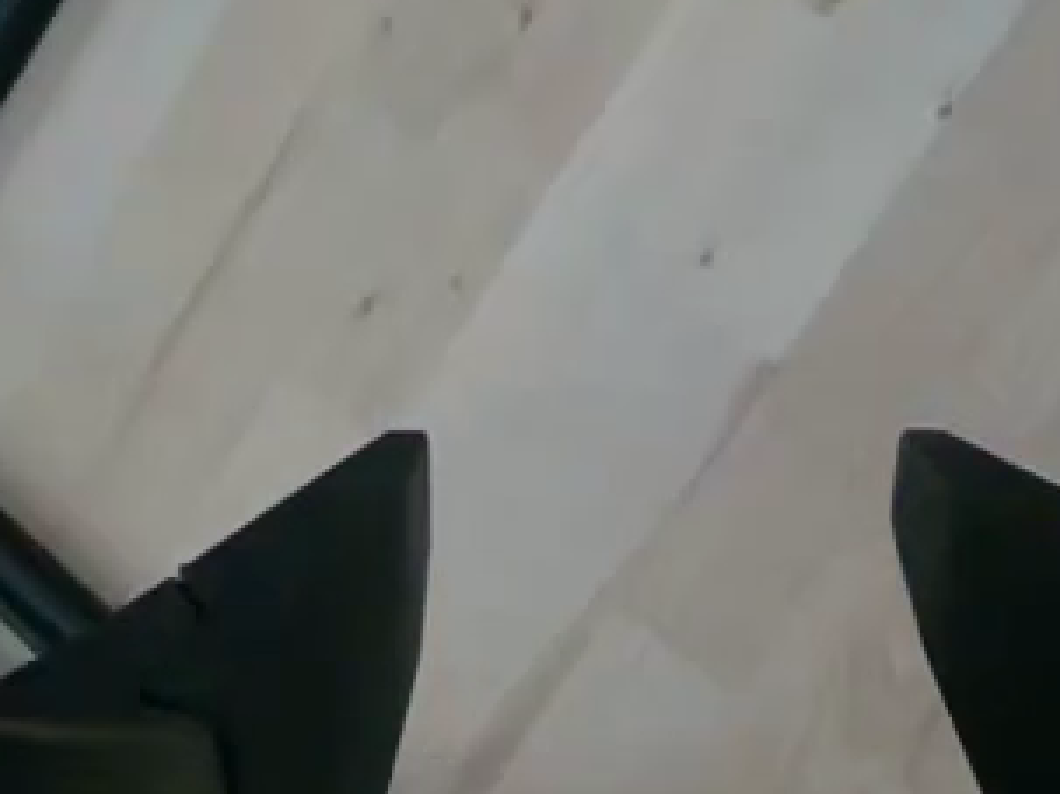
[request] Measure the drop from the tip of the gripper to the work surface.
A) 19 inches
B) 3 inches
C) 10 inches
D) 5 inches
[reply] C
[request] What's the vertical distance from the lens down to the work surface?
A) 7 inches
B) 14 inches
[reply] B
